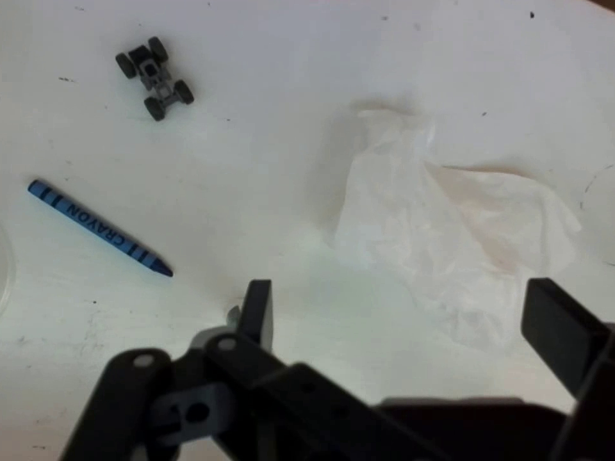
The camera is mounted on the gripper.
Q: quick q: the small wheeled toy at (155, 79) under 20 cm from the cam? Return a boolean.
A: False
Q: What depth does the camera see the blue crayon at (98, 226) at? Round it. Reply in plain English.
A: The camera is separated from the blue crayon at (98, 226) by 26 cm.
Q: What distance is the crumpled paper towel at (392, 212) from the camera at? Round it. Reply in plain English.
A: In this image, the depth of the crumpled paper towel at (392, 212) is roughly 26 cm.
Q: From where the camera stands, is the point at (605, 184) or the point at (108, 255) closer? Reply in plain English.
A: Between the point at (605, 184) and the point at (108, 255), the lens is nearest to the point at (108, 255).
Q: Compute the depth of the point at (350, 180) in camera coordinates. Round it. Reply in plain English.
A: As far as I can tell, the point at (350, 180) is 26 cm from the camera.
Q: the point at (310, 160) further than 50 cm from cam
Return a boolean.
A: False
